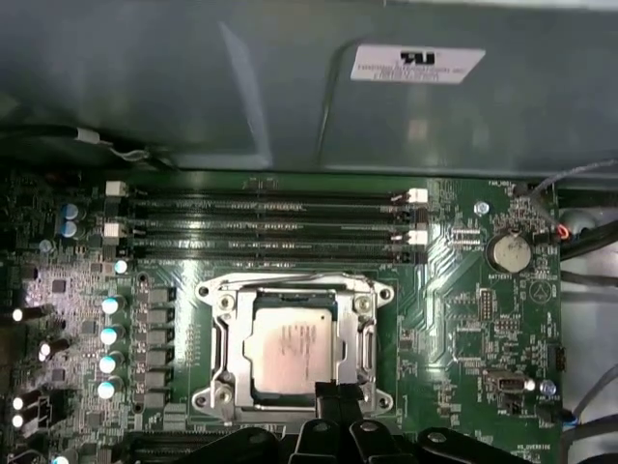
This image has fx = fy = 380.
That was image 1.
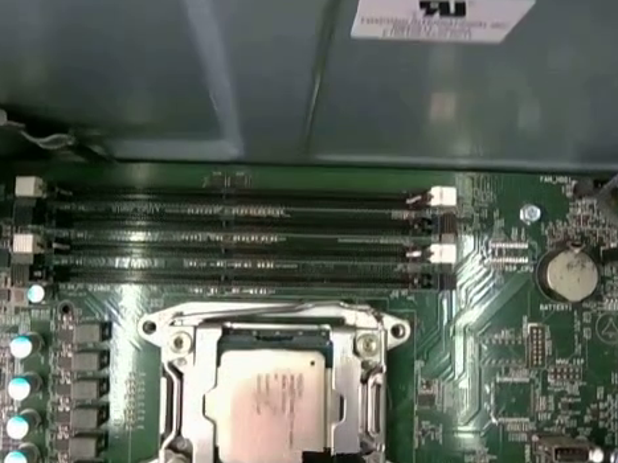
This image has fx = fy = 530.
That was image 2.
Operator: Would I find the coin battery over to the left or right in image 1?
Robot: right
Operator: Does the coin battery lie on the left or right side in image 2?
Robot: right
